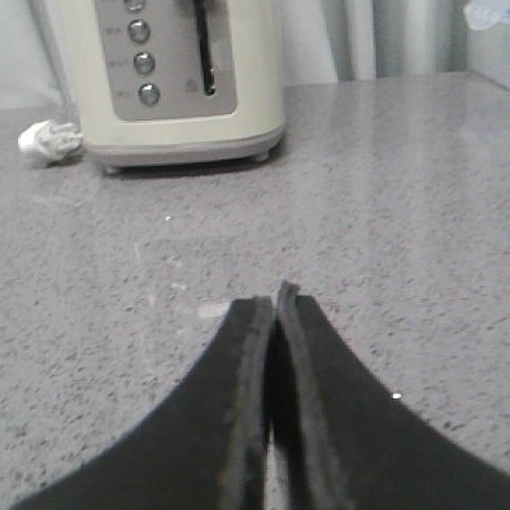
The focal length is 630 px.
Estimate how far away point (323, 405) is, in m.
0.079
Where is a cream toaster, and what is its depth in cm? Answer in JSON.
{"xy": [161, 38], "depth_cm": 40.5}
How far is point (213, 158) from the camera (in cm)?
44.1
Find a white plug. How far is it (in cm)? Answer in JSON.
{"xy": [52, 142], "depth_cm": 48.4}
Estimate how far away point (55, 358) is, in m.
0.268
